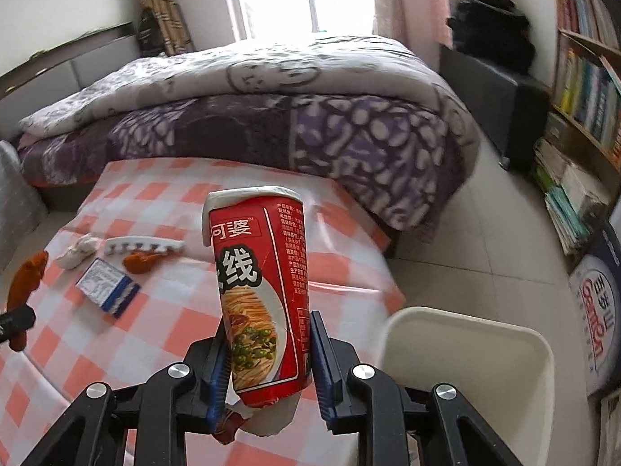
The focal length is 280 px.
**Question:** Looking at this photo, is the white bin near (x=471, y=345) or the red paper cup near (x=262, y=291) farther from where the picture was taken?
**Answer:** The more distant is the white bin.

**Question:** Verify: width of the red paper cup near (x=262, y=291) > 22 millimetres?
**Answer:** yep

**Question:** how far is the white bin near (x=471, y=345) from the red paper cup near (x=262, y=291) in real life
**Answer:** approx 284 millimetres

